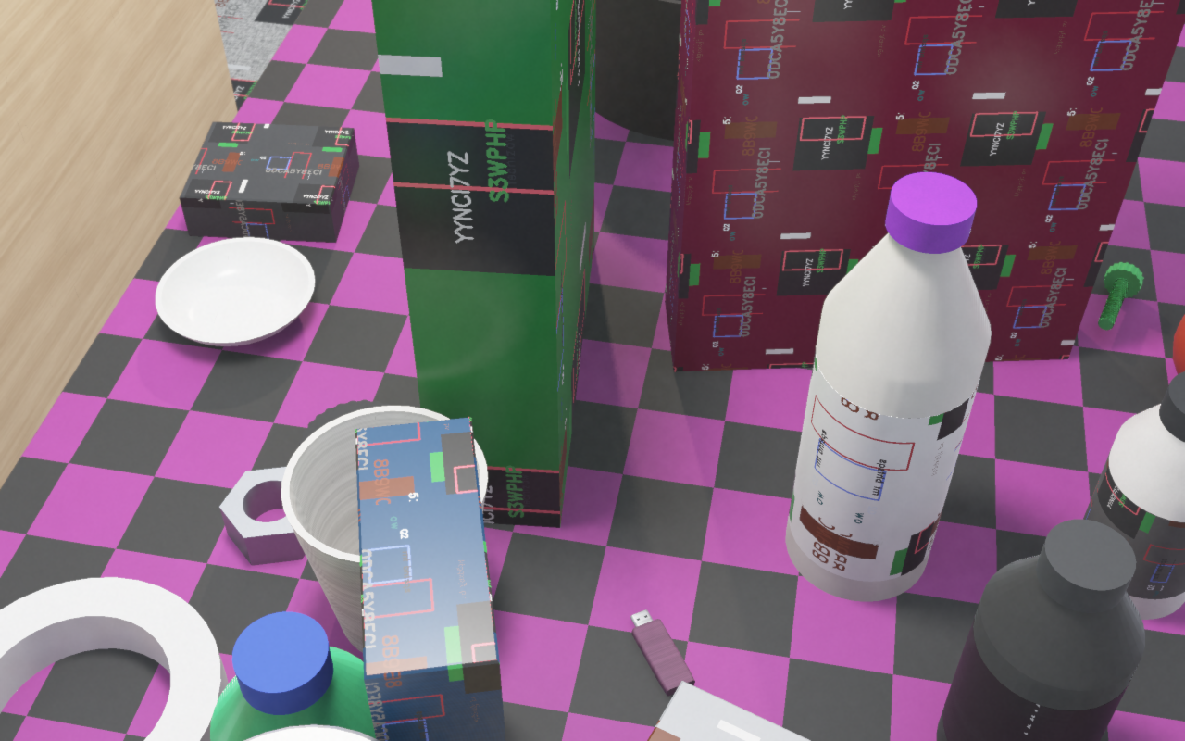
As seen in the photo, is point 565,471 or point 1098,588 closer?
point 1098,588

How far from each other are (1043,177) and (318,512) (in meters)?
0.354

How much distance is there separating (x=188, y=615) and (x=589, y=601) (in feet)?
0.555

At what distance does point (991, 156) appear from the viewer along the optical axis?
2.054ft

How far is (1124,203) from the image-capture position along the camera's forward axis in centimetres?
81.2

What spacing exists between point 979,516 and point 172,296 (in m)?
0.421

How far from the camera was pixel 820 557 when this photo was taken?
1.990 ft

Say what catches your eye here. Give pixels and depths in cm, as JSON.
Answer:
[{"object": "nut", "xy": [255, 533], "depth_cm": 61.5}]

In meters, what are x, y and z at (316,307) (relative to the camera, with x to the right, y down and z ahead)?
(-0.147, -0.033, 0.747)

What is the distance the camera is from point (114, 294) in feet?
4.025

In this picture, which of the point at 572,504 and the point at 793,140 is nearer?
the point at 793,140

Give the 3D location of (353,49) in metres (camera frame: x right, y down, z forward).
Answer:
(-0.157, -0.210, 0.922)

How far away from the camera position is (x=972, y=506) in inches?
25.75

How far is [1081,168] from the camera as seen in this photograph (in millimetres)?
633

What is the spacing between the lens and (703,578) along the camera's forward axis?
62.4 cm

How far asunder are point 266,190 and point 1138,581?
48.4cm

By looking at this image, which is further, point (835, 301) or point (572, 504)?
point (572, 504)

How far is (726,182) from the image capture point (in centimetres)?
62.9
